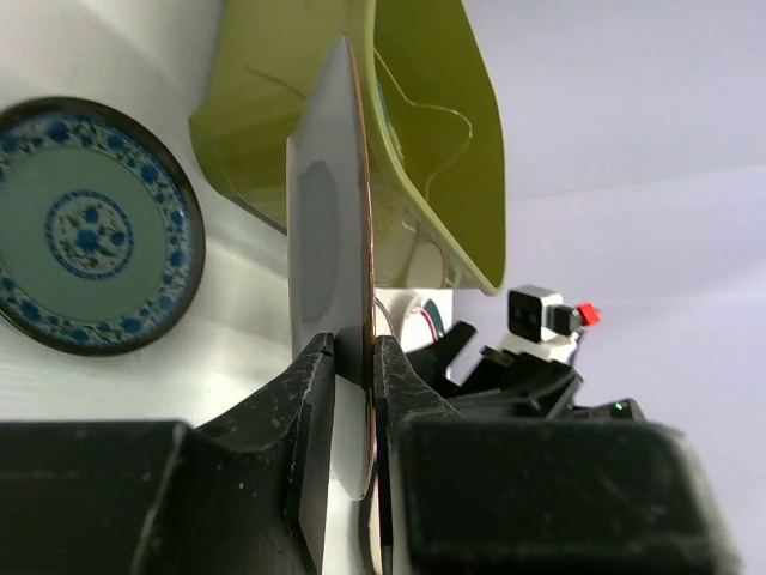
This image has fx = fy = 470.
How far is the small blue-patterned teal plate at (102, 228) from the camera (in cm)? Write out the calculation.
Real span: about 14.9 cm
Edge pixels: (102, 106), (102, 353)
Apparent span = 353 - 106 = 247 px
Distance from the camera = focal length * real span / apparent span = 470 * 14.9 / 247 = 28.4 cm
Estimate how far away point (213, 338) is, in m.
0.368
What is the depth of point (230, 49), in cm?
34.6
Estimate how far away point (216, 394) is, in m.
0.367
